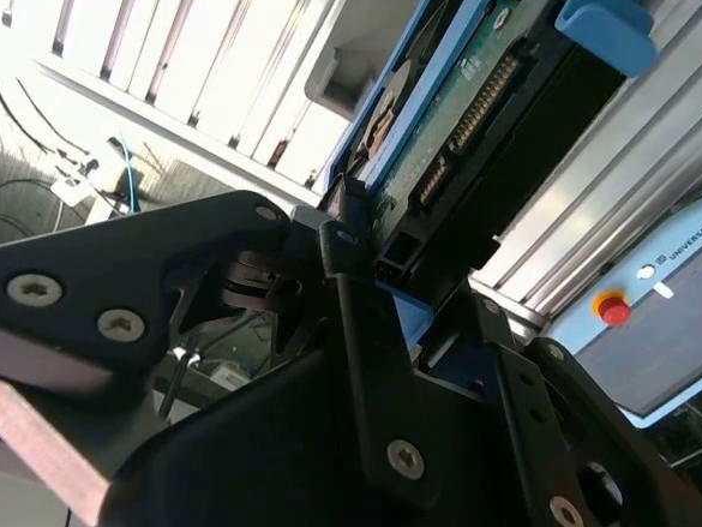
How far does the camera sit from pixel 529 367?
100 millimetres

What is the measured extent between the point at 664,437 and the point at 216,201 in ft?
7.533

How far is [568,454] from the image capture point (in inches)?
3.23

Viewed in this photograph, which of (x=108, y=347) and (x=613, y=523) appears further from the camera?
(x=613, y=523)

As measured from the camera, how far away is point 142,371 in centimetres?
6.6

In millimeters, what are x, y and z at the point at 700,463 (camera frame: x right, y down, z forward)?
(1451, 833, 1940)

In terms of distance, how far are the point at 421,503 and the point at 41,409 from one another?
0.167 feet

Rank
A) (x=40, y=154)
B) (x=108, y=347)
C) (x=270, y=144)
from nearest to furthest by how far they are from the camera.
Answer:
(x=108, y=347) → (x=270, y=144) → (x=40, y=154)

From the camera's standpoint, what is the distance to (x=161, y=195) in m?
1.395

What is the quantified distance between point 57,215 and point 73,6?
124.3 cm

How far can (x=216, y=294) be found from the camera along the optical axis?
105mm

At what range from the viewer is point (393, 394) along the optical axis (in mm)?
75

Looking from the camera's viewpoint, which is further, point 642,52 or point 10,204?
point 10,204

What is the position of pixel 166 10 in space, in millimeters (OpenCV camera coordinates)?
(-150, -206, 384)

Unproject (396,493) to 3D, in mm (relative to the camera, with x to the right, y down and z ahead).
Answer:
(6, 29, 61)

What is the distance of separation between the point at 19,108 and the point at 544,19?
1540mm

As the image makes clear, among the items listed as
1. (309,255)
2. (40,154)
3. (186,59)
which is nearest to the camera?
(309,255)

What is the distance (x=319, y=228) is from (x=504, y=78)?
2.13 inches

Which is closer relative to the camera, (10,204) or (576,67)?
(576,67)

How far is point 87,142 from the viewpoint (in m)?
1.315

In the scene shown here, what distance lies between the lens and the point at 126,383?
0.214ft

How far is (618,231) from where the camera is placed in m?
0.493

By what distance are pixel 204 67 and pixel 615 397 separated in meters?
0.599
